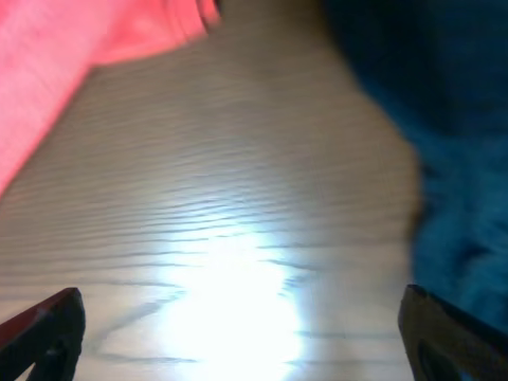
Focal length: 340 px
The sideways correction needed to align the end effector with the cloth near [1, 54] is 16 cm to the left.
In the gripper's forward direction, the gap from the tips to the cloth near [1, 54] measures 17 cm.
